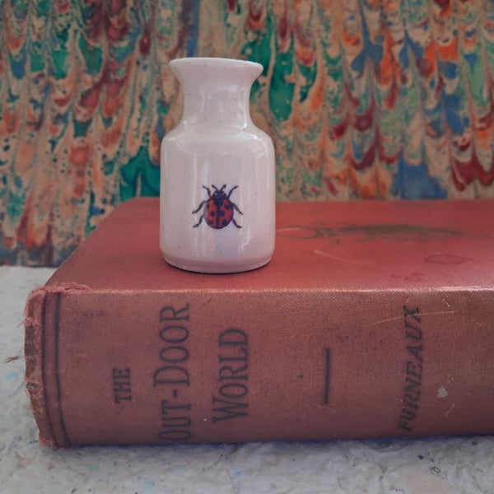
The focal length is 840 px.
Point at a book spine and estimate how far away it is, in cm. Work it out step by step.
Location: (37, 361)
Edges: (32, 292), (44, 444)
Span in pixels = √((44 − 32)² + (444 − 292)²) = 152 px
Real span ≈ 4.2 cm
Depth = focal length × real span / span in pixels = 840 × 4.2 / 152 = 23.2 cm
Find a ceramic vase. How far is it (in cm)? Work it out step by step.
Location: (217, 173)
Edges: (216, 59), (217, 272)
Span in pixels = √((217 − 216)² + (272 − 59)²) = 213 px
Real span ≈ 6.4 cm
Depth = focal length × real span / span in pixels = 840 × 6.4 / 213 = 25.2 cm
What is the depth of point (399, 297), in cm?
23.7
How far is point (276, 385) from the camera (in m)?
0.237
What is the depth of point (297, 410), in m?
0.239
